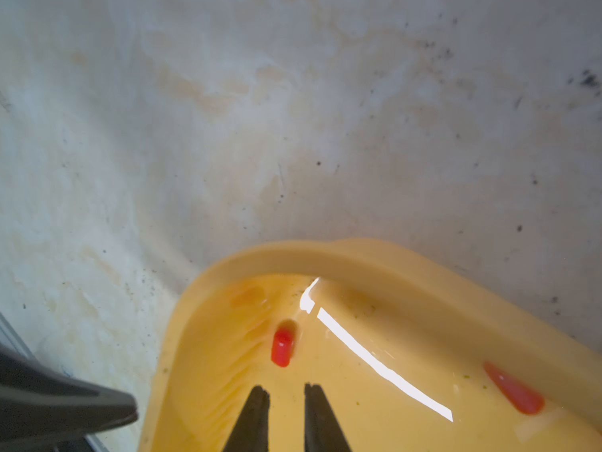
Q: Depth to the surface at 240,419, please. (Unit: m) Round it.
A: It's roughly 0.07 m from the lens.
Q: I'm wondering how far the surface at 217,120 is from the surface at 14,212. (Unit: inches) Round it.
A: roughly 11 in
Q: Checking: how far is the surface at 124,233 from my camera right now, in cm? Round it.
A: Maybe 18 cm.
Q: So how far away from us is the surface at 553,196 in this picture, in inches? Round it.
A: That's 3 in.
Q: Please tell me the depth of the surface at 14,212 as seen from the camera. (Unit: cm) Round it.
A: Roughly 25 cm from the viewpoint.
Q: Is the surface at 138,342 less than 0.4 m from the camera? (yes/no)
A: Yes
